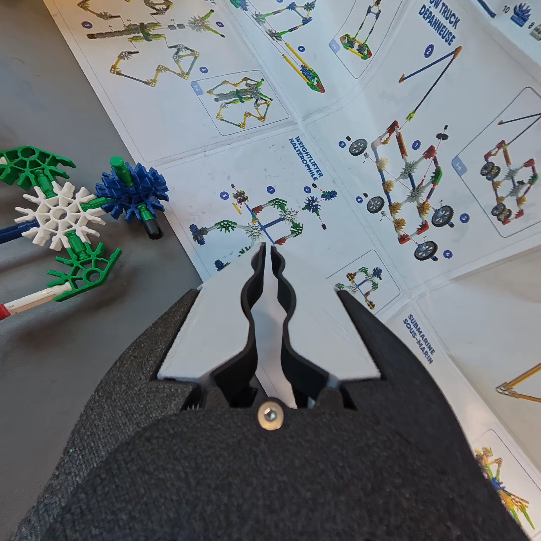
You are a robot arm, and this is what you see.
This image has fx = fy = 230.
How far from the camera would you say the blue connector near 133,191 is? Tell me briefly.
Its depth is about 131 mm.
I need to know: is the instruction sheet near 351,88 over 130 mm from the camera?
Yes.
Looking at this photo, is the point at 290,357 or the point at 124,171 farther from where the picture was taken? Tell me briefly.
The point at 124,171 sits farther back.
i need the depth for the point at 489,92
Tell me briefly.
134 mm or so.
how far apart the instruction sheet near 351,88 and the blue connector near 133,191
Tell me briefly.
Roughly 217 mm.
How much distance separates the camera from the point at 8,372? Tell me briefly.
About 115 mm.
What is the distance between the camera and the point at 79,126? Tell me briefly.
The point at 79,126 sits about 155 mm away.
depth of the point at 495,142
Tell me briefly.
137 mm or so.
